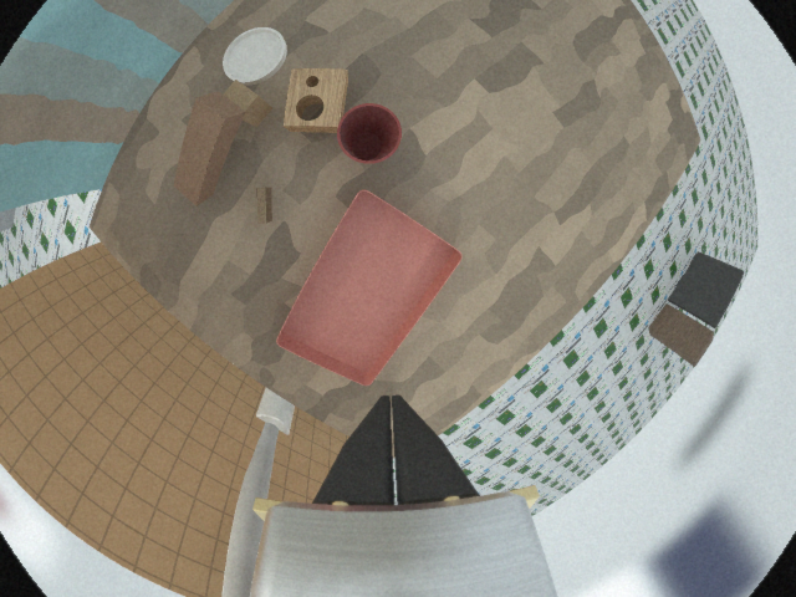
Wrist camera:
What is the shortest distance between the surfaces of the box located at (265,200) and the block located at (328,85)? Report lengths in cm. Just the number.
8.6

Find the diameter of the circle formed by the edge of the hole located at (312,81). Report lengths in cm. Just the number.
1.7

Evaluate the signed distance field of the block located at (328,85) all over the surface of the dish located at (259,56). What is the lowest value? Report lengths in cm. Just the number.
3.8

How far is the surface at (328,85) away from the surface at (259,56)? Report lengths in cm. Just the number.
14.5

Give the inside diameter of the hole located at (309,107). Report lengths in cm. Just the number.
3.7

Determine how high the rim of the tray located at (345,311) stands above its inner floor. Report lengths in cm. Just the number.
3.8

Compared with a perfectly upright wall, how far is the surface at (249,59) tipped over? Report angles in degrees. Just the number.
90

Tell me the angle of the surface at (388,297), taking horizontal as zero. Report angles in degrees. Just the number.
0

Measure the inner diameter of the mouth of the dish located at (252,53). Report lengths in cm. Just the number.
9.1

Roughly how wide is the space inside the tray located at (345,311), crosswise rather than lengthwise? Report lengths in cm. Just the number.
17.3

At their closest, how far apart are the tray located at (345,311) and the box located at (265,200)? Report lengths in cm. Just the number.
9.1

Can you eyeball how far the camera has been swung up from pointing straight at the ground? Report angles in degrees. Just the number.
24

